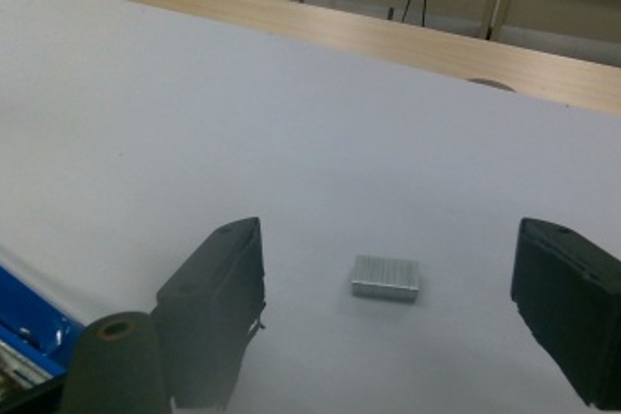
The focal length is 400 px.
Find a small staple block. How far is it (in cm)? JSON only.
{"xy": [386, 279], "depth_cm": 14.3}
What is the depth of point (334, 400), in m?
0.123
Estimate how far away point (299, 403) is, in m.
0.122
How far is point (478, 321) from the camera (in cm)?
14.0
